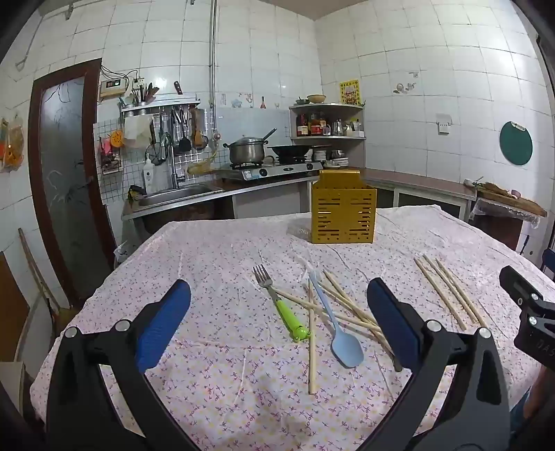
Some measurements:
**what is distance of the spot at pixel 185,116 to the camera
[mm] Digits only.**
1342

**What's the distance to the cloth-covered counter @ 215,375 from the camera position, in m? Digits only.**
0.188

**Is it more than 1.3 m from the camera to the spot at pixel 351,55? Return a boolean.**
true

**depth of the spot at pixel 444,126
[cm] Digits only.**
125.8

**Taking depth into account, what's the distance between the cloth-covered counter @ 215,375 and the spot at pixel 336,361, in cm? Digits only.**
13.8

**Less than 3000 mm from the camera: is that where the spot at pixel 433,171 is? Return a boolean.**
true

